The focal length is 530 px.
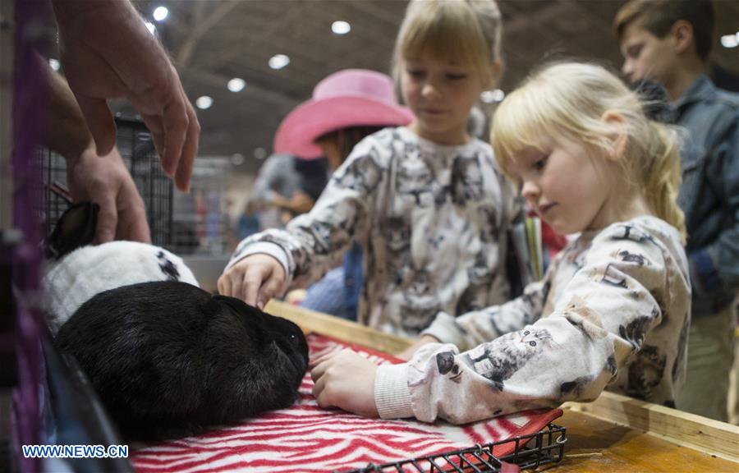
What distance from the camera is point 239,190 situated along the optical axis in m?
9.12

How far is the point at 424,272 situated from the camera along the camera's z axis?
3.69 feet

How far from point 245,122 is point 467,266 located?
6502 millimetres

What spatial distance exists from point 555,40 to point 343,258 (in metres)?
3.81

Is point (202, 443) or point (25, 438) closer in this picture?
point (25, 438)

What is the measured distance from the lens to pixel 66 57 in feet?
1.84

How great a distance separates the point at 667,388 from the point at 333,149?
1263 millimetres

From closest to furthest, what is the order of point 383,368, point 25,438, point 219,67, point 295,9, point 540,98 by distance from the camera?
1. point 25,438
2. point 383,368
3. point 540,98
4. point 295,9
5. point 219,67

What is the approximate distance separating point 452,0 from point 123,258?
776mm

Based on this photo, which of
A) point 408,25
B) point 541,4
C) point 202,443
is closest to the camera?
point 202,443

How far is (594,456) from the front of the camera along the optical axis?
52cm

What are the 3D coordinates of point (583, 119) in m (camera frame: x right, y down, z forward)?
(0.31, -0.17, 0.78)

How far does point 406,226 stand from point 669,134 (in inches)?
20.2

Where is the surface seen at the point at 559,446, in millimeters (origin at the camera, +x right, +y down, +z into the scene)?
(174, 192, 487)

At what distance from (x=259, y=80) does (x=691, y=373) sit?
210 inches

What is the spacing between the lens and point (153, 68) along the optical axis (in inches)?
23.5

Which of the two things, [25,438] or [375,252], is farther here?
[375,252]

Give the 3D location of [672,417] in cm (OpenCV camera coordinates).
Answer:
(34, 20, 59)

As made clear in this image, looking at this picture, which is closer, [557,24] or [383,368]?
[383,368]

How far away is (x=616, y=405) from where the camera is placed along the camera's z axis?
0.64 meters

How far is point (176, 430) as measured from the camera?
496 mm

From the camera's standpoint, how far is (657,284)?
2.11 ft

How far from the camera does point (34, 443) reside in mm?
272
